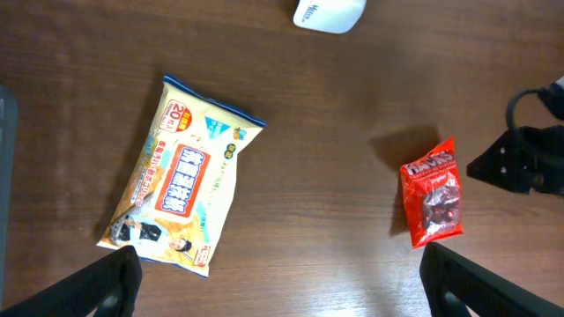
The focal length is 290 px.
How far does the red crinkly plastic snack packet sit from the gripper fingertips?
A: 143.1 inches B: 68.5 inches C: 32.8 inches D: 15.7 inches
D: 15.7 inches
